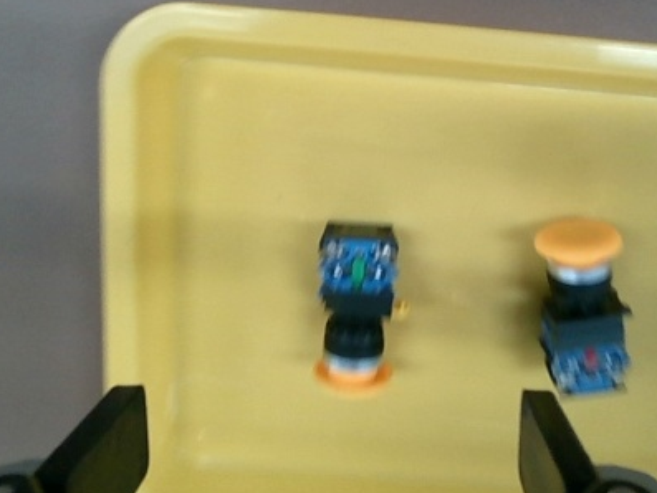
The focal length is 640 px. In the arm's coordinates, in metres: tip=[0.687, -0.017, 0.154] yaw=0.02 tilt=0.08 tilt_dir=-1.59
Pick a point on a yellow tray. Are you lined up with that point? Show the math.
Yellow tray: at (257, 126)
Spot straight below the gripper: (355, 248)
Gap right in the picture ≈ -0.046 m
Gap up in the picture ≈ 0.053 m
Picture right, in the arm's axes = (cos(yaw), sin(yaw)) = (cos(0.02), sin(0.02)) = (1.000, 0.020)
Picture up, in the arm's axes = (-sin(yaw), cos(yaw)) = (-0.020, 1.000)
Move = gap right * picture right + gap up * picture up = -0.046 * (1.000, 0.020) + 0.053 * (-0.020, 1.000) = (-0.047, 0.052) m
Goal = tip + move = (0.687, -0.017) + (-0.047, 0.052) = (0.640, 0.035) m
Distance to move = sqrt((-0.047)^2 + 0.052^2) = 0.070 m
Lined up (within 0.02 m)? 0.070 >= 0.02, so no
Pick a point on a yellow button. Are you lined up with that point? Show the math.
Yellow button: at (581, 244)
Spot straight below the gripper: (355, 248)
Gap right in the picture ≈ 0.102 m
Gap up in the picture ≈ 0.001 m
Picture right, in the arm's axes = (cos(yaw), sin(yaw)) = (cos(0.02), sin(0.02)) = (1.000, 0.020)
Picture up, in the arm's axes = (-sin(yaw), cos(yaw)) = (-0.020, 1.000)
Move = gap right * picture right + gap up * picture up = 0.102 * (1.000, 0.020) + 0.001 * (-0.020, 1.000) = (0.102, 0.003) m
Goal = tip + move = (0.687, -0.017) + (0.102, 0.003) = (0.789, -0.014) m
Distance to move = sqrt(0.102^2 + 0.003^2) = 0.102 m
Lined up (within 0.02 m)? 0.102 >= 0.02, so no
